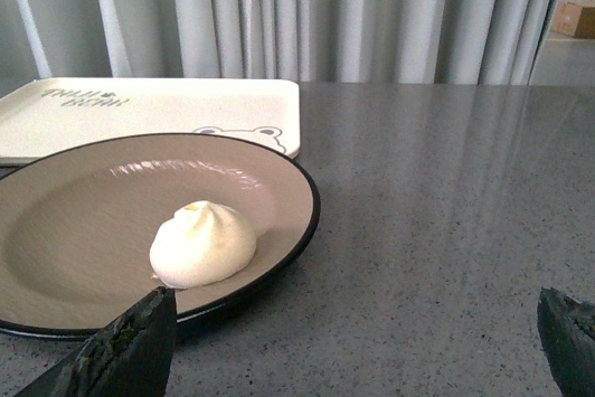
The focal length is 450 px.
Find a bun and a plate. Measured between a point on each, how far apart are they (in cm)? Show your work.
Bun: pixel (205, 246), depth: about 23.0 cm
Plate: pixel (52, 251), depth: about 28.3 cm
Offset in the image plane: about 11.1 cm
Depth offset = 28.3 - 23.0 = 5.3 cm
Distance = sqrt(offset in the image plane^2 + depth offset^2) = sqrt(11.1^2 + 5.3^2) = 12.3 cm
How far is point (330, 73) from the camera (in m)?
0.749
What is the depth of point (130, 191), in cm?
34.5
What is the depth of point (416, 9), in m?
0.682
